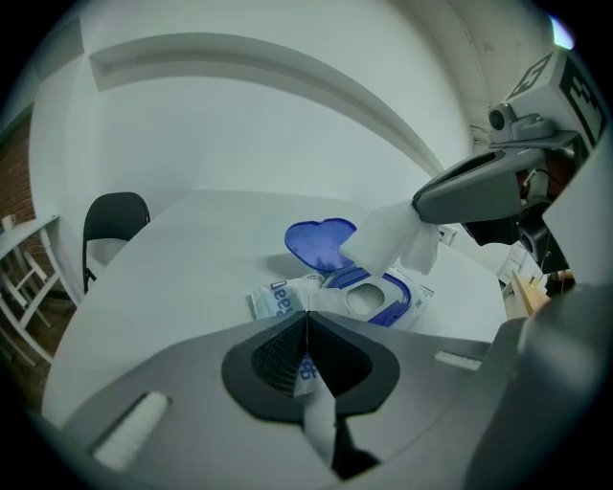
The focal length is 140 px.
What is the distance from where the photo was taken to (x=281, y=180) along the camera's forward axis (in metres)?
0.753

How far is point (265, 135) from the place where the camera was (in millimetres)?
605

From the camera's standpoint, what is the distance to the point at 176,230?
0.229 meters

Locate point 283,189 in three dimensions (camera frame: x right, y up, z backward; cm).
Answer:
(-12.4, 29.8, -78.4)

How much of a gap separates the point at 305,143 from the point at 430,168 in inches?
68.32

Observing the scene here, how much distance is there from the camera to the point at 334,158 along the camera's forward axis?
2.688 feet

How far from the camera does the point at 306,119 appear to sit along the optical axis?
639mm

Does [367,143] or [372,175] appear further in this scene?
[372,175]

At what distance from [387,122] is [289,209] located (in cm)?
109.9

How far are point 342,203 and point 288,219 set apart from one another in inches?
21.35

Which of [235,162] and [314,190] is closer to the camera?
[235,162]

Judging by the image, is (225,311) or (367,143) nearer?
(225,311)

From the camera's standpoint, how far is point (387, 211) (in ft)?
0.372

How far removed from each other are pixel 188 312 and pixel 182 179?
28.56 inches

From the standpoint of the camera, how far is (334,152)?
2.628 feet

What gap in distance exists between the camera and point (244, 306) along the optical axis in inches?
5.14

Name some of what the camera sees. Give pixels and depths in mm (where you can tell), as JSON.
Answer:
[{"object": "wet wipe pack", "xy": [283, 297]}, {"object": "white wipe", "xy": [387, 238], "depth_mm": 110}]

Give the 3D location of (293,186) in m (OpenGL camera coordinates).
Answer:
(-0.071, 0.321, -0.800)
